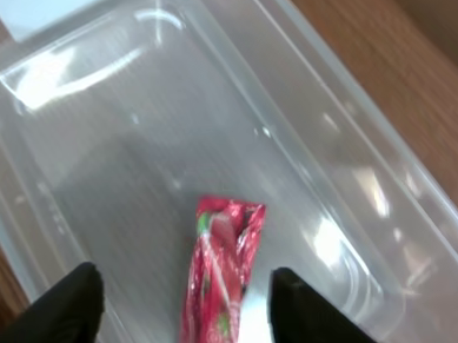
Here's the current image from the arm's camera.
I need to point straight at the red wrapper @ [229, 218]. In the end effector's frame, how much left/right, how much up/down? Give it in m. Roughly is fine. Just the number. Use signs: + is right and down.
(+0.03, +0.08)
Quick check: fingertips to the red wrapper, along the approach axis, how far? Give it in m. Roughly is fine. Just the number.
0.14
